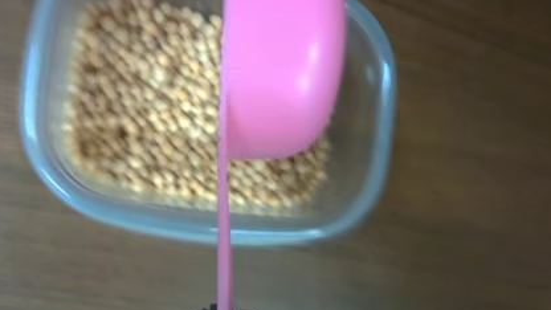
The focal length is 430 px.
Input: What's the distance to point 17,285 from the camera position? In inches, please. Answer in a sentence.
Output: I'd estimate 8.2 inches.
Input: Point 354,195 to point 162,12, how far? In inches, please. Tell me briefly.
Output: Roughly 5.0 inches in a straight line.
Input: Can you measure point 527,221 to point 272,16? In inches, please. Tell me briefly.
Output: Close to 12.8 inches.
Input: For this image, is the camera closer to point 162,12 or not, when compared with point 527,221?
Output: Yes
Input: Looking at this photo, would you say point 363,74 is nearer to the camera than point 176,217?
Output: No
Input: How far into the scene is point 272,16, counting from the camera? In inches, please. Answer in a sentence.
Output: It's roughly 4.3 inches from the lens.
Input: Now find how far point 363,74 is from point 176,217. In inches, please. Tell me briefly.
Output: Around 4.6 inches, point to point.
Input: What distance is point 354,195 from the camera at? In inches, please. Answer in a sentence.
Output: Its depth is about 8.2 inches.
